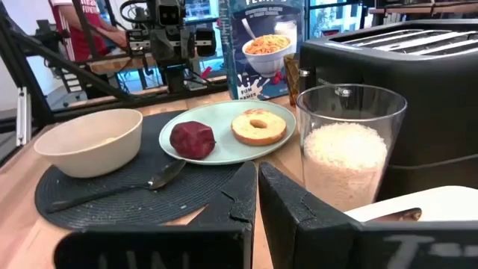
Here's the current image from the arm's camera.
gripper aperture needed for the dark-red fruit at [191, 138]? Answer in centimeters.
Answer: 7.1 cm
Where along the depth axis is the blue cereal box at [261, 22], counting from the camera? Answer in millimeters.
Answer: 556 mm
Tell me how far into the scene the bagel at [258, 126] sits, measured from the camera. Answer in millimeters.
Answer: 436 mm
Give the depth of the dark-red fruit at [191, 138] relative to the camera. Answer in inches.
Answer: 14.9 in
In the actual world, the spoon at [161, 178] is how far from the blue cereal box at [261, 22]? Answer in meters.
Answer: 0.415 m
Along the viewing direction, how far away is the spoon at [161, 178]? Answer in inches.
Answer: 13.6 in
